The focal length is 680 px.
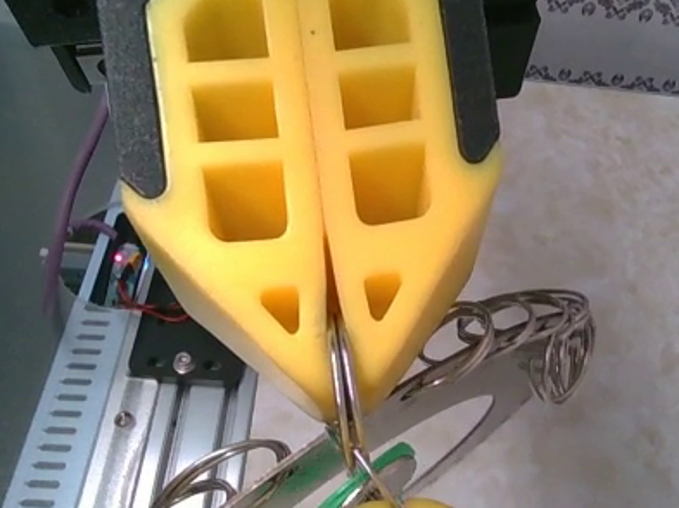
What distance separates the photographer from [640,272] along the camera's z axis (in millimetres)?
513

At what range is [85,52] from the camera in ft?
0.478

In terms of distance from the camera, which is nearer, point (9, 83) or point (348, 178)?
point (348, 178)

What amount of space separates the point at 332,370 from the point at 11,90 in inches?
23.69

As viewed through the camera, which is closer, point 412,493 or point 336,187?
point 336,187

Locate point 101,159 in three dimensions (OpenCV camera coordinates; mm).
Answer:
(-189, -74, 561)

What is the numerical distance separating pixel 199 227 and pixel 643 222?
0.532 meters

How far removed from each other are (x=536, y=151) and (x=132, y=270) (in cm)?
35.0

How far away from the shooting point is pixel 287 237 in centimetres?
8.9

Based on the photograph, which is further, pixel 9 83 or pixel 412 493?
pixel 9 83

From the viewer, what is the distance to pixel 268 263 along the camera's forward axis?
8.8cm

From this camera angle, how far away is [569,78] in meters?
0.730

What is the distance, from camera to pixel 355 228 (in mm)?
89

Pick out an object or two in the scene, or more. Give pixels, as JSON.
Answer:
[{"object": "green tag", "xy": [349, 481]}]

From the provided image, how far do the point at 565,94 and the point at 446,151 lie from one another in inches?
23.91

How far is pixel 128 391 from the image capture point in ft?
1.425

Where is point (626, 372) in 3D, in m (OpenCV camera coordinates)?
(0.200, 0.083, 0.456)

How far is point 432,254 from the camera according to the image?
8.9 centimetres
